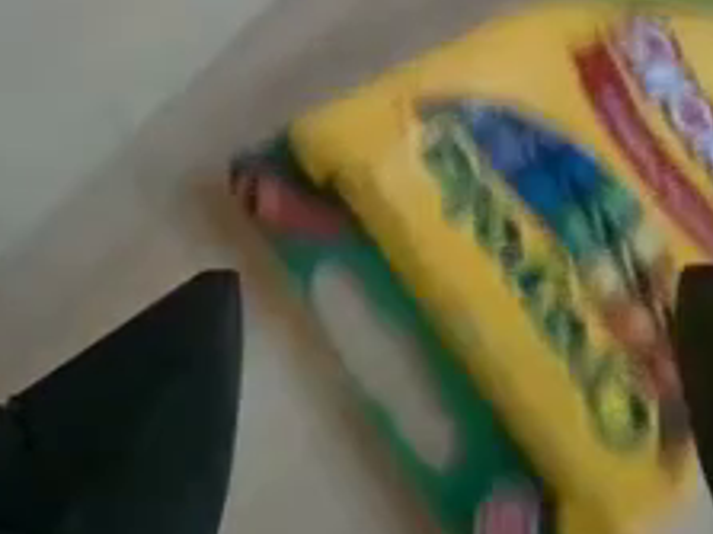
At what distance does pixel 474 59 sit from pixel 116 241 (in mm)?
58

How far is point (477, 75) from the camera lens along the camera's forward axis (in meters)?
0.150

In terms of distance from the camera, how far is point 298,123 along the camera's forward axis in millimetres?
145

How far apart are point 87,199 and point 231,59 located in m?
0.030

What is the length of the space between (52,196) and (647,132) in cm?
8.8

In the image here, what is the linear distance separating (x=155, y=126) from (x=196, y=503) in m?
0.065

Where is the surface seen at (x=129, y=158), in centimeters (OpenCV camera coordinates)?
(-3.0, -1.5, 13.8)

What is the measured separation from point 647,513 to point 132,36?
9.4 centimetres

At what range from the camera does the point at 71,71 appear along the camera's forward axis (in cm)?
13.9

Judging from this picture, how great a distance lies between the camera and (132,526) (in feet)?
0.241

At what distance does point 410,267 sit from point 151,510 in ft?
0.227

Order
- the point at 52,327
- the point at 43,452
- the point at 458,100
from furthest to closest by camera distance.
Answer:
1. the point at 458,100
2. the point at 52,327
3. the point at 43,452

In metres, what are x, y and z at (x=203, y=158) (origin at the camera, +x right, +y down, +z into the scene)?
(-0.021, -0.015, 0.141)

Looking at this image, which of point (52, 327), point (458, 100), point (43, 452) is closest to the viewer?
point (43, 452)

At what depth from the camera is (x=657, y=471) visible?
0.140 metres

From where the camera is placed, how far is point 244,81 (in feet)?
0.485

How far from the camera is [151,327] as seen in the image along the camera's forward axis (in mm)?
90

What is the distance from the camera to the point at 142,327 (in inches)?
3.56

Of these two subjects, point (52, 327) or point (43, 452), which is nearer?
point (43, 452)

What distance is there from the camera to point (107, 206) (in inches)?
5.30

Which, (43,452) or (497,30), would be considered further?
(497,30)

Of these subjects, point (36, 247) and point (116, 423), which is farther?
point (36, 247)

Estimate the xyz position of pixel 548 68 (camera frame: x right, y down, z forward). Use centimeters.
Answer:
(2.9, -3.0, 15.5)
